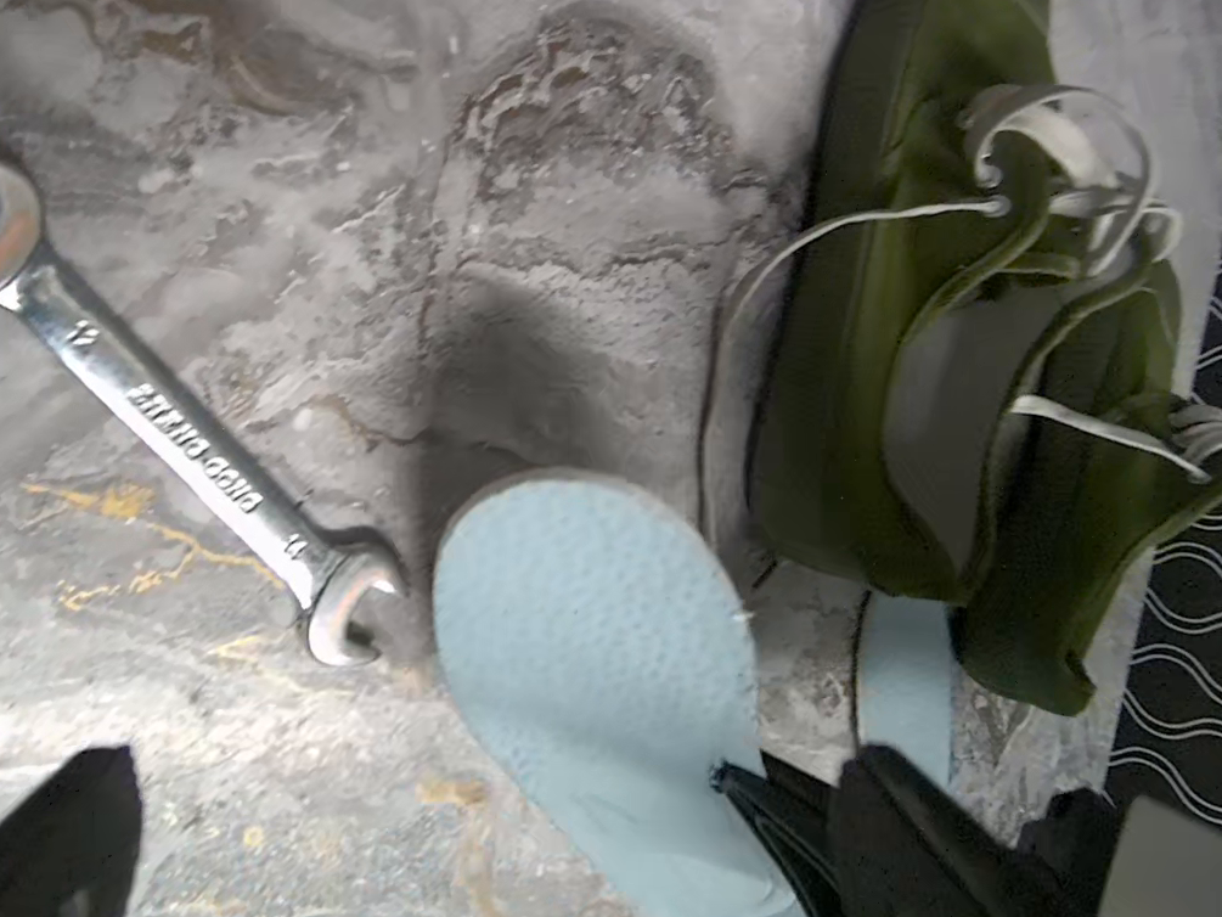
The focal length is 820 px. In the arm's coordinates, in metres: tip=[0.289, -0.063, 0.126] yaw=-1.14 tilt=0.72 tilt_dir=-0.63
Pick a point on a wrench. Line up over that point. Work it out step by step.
Wrench: at (148, 408)
Where the gripper would land: (178, 509)
Gap right in the image ~ -0.006 m
Gap up in the image ~ 0.025 m
Image right, in the arm's axes = (cos(yaw), sin(yaw)) = (cos(-1.14), sin(-1.14)) = (0.418, -0.909)
Image up, in the arm's axes = (-sin(yaw), cos(yaw)) = (0.909, 0.418)
Move = gap right * image right + gap up * image up = -0.006 * (0.418, -0.909) + 0.025 * (0.909, 0.418) = (0.020, 0.016) m
New position = tip + move = (0.289, -0.063) + (0.020, 0.016) = (0.309, -0.047) m
Length of the move = sqrt(0.020**2 + 0.016**2) = 0.026 m
Lined up to begin with (within 0.02 m)? 0.026 >= 0.02, so no
